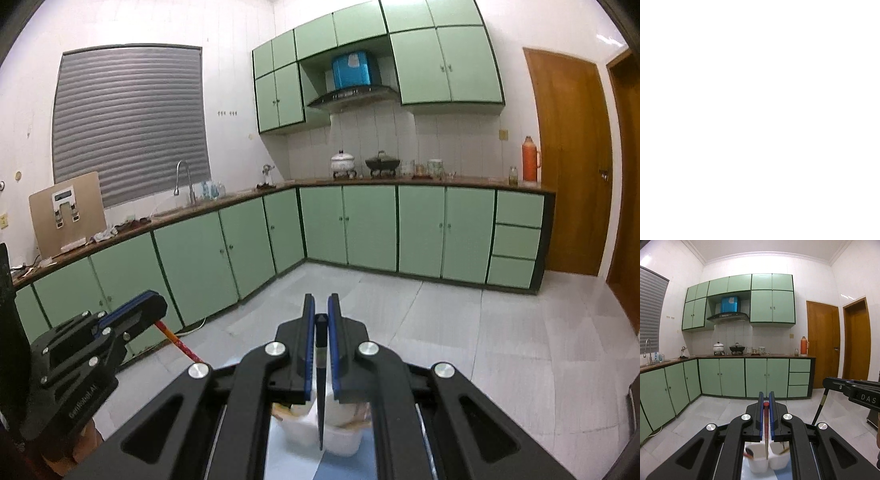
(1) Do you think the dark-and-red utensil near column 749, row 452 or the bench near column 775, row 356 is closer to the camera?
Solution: dark-and-red utensil
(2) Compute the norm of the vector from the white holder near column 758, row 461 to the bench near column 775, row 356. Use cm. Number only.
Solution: 168
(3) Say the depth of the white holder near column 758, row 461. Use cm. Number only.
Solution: 24
